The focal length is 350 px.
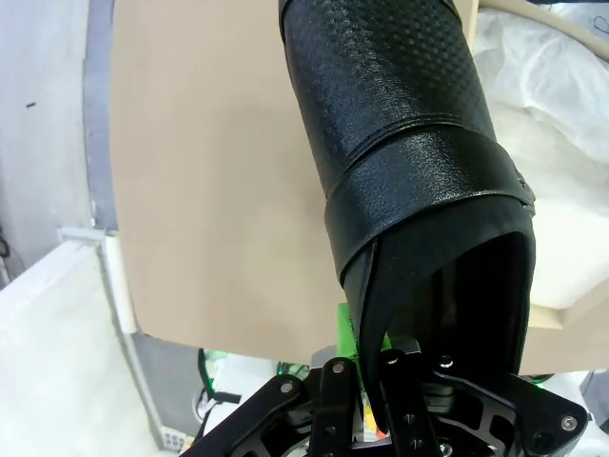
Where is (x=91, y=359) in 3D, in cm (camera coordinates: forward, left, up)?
(143.1, 109.1, -63.4)

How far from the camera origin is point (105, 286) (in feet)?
5.10

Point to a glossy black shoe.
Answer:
(400, 142)

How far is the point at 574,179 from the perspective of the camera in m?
0.32

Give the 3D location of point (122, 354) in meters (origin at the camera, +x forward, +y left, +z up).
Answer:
(1.675, 1.043, -0.679)

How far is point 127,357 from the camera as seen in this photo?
173.5 cm

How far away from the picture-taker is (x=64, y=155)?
146.7cm

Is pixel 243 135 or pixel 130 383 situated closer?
pixel 243 135

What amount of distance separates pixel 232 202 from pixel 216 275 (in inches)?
5.10

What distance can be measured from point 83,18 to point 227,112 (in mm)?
1499

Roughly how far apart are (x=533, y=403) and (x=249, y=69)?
1.410 feet

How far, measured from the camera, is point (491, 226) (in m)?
0.09

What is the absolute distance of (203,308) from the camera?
22.23 inches

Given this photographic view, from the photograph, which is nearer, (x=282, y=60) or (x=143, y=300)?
(x=282, y=60)

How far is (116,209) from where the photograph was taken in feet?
1.65

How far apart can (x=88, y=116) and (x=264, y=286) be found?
147.9cm

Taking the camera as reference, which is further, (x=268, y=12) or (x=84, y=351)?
(x=84, y=351)

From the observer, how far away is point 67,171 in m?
1.50
